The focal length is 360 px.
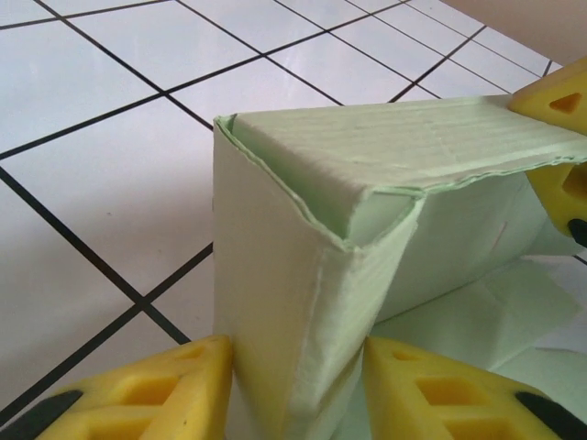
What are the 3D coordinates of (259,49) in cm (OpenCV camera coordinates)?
(-2.6, -13.9, 29.1)

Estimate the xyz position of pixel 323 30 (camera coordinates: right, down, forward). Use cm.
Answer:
(3.1, -18.6, 34.9)

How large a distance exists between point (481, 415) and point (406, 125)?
0.06 metres

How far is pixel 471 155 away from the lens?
0.07 m

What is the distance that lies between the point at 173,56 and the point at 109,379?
0.24 m

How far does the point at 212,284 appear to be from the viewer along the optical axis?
15.3 cm

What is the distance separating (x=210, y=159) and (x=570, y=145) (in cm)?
16.0

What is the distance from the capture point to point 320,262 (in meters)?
0.05

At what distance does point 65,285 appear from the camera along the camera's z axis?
0.449 ft

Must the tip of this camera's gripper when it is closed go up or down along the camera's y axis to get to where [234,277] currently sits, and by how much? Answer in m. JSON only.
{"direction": "up", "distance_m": 0.022}

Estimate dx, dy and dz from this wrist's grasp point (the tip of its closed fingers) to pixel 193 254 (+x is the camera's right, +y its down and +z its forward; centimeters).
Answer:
(-4.5, -2.0, 6.6)

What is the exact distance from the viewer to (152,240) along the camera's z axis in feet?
0.52

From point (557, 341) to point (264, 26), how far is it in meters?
0.32

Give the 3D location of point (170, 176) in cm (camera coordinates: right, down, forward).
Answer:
(-6.2, -2.3, 18.4)

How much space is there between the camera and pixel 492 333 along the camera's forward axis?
0.570ft

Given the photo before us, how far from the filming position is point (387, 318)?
16.7cm

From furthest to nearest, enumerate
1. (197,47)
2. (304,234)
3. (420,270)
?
1. (197,47)
2. (420,270)
3. (304,234)

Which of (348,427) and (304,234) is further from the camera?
(348,427)

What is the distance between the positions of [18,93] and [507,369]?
28.0 cm

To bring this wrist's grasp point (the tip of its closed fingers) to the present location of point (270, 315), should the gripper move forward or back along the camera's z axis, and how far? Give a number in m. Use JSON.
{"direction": "back", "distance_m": 0.024}

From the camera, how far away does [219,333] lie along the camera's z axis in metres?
0.10

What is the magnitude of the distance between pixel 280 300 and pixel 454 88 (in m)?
0.35

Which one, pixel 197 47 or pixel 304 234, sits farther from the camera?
pixel 197 47

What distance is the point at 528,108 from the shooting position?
0.10 metres

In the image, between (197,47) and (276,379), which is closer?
(276,379)

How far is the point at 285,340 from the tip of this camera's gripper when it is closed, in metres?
0.03

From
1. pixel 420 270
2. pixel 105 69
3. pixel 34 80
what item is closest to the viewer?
pixel 420 270
